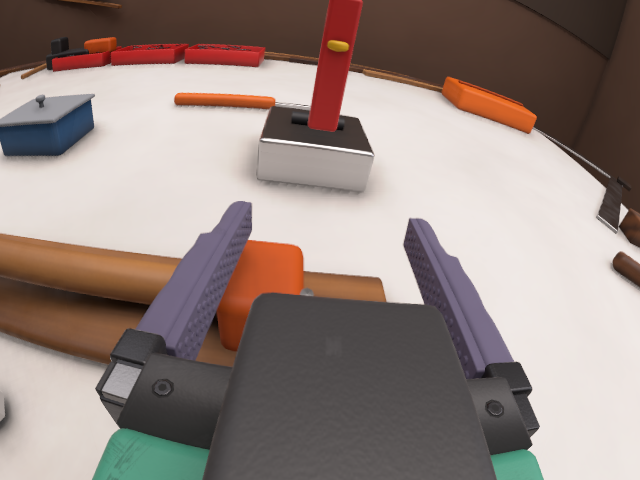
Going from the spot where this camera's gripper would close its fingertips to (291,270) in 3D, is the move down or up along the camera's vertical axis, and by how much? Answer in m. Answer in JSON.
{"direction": "down", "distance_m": 0.025}

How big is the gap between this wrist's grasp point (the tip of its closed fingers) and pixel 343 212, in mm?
154

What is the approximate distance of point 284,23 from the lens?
106.6 cm

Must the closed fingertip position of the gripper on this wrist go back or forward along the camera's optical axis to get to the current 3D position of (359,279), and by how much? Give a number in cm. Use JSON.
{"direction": "forward", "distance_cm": 6.5}

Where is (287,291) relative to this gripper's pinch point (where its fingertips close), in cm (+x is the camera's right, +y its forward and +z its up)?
(-2.1, -0.8, -3.4)

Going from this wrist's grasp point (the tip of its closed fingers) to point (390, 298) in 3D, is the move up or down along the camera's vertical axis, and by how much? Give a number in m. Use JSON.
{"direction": "down", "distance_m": 0.053}

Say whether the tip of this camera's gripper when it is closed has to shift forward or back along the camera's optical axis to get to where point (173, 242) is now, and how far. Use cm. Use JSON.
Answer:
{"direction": "forward", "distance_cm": 8.0}

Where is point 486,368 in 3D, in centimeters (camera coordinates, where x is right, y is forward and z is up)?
(4.6, 7.7, -3.6)

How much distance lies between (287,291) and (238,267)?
30 mm

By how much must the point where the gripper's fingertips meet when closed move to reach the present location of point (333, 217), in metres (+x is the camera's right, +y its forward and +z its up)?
(0.008, 0.143, 0.013)

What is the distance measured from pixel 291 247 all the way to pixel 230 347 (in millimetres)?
67

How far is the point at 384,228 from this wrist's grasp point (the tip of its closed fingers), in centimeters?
15.4

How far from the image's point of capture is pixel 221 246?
123mm

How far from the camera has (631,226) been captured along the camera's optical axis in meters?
0.430

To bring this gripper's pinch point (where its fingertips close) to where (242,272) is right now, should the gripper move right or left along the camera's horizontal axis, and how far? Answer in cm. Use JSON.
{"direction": "left", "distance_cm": 4.5}

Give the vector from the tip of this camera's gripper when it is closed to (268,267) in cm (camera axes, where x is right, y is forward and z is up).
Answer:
(-3.2, 0.2, -2.3)

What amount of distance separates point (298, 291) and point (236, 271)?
0.034 meters

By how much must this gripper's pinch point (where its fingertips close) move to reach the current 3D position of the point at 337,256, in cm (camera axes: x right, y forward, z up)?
(0.9, 10.1, -2.2)

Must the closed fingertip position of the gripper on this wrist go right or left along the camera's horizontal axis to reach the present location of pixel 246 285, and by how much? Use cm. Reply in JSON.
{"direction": "left", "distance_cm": 4.2}

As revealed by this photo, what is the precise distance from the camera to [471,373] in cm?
8.0
